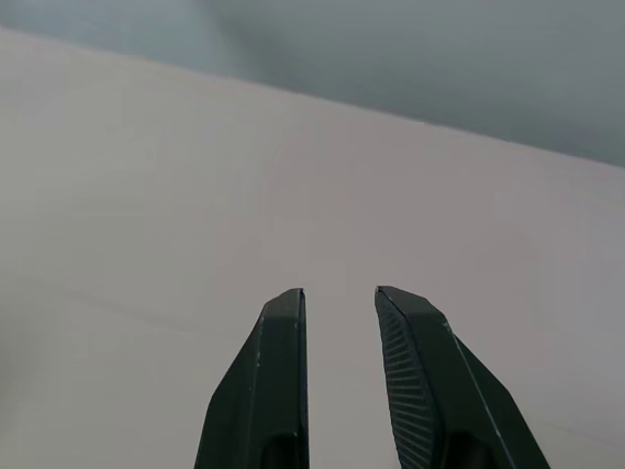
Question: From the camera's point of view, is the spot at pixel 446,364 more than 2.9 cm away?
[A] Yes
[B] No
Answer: [A] Yes

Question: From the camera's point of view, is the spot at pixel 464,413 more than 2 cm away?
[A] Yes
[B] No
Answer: [A] Yes

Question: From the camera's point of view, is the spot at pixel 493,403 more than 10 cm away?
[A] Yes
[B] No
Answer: [B] No

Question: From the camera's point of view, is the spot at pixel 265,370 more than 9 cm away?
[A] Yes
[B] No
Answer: [B] No

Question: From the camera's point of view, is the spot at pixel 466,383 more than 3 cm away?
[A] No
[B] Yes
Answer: [B] Yes

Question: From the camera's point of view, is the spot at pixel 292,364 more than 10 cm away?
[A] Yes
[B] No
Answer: [B] No

